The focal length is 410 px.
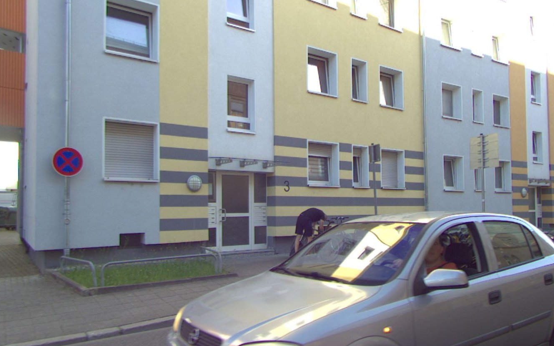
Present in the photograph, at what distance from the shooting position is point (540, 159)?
66.2 feet

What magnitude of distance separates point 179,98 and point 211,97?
92 cm

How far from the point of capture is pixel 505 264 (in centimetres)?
338

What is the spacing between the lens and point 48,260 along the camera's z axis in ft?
27.5

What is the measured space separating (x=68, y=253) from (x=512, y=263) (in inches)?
325

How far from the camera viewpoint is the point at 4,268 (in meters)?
8.83

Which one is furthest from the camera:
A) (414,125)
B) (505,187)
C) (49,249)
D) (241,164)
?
(505,187)

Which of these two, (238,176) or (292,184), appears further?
(238,176)

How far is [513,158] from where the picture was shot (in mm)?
18783

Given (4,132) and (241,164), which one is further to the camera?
(4,132)

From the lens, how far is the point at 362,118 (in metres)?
13.9

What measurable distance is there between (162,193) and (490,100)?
16268 millimetres

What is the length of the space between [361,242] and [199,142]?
708cm

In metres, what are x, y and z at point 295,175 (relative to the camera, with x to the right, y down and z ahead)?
(0.54, 0.08, 12.09)

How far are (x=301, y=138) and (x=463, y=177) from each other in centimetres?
833

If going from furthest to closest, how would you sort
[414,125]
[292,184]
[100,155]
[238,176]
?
[414,125] > [238,176] > [292,184] > [100,155]

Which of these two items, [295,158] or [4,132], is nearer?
[295,158]

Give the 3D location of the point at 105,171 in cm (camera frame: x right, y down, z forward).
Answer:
(-393, -3, 931)

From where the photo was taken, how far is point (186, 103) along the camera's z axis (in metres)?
10.2

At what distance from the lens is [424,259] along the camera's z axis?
11.3 ft

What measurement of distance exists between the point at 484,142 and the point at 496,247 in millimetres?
9895

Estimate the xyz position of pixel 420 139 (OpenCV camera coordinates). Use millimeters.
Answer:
(5384, -1195, 15535)

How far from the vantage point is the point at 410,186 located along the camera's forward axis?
15.1 m
